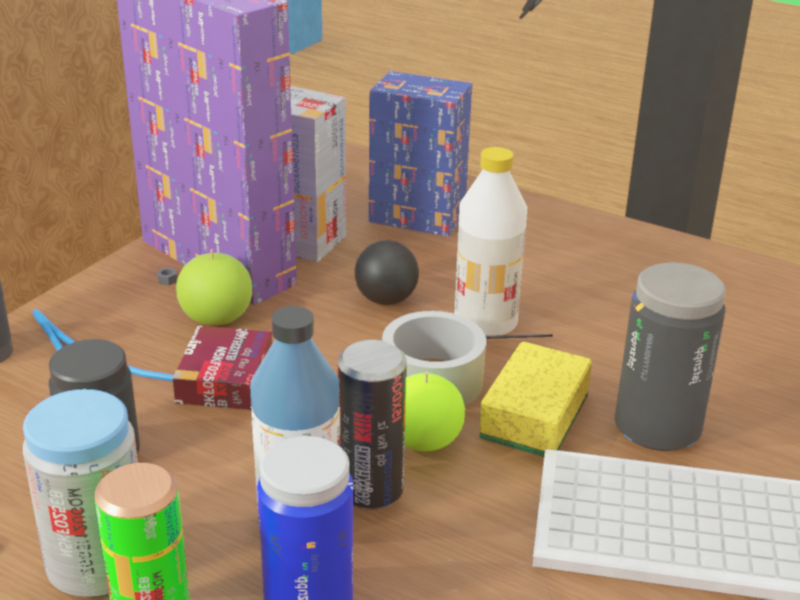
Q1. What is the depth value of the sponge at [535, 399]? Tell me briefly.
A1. It's about 100.5 centimetres away.

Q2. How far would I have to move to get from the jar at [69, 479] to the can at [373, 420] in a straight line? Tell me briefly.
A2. Somewhere around 22.8 centimetres.

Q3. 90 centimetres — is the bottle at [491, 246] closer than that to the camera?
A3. no

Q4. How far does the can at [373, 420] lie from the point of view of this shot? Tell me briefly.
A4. Close to 88.9 centimetres.

